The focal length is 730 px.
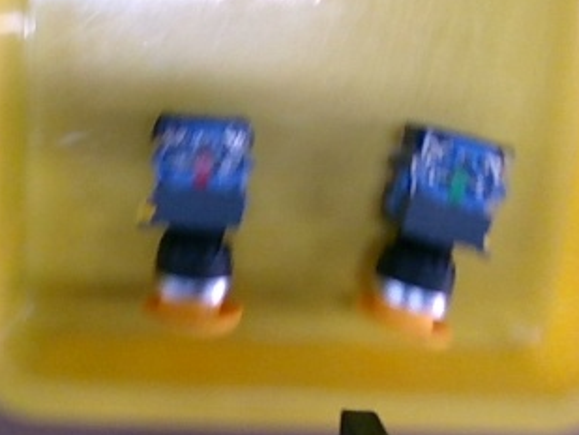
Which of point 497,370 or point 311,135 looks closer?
point 311,135

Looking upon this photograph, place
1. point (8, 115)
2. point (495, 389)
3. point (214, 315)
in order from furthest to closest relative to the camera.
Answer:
point (495, 389) > point (214, 315) > point (8, 115)

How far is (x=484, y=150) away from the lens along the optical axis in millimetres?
276

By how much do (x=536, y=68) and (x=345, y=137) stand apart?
0.079 meters

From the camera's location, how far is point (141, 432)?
0.307 metres

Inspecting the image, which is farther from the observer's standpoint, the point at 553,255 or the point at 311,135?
the point at 553,255

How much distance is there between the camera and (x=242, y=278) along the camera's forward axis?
300mm

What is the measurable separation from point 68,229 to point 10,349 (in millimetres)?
51

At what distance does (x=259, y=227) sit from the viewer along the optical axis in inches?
11.65

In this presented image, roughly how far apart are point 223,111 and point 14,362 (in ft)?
0.413

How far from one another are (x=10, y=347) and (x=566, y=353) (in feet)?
0.729

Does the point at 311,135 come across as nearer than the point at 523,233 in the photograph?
Yes

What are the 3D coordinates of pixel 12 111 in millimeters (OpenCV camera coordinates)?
(-104, -40, 259)

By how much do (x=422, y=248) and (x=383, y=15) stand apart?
9.0cm

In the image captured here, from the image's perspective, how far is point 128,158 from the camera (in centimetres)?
28.0

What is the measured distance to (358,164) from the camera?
29.6cm

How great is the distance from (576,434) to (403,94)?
0.549 ft

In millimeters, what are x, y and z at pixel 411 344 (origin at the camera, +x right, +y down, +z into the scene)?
(50, 52, 319)

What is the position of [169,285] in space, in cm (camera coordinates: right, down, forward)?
(-4.5, 2.5, 26.9)

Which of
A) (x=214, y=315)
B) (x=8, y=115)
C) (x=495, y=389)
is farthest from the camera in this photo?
(x=495, y=389)

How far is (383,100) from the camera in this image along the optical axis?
291 millimetres

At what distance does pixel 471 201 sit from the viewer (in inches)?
10.93

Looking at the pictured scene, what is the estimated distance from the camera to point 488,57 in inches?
11.52
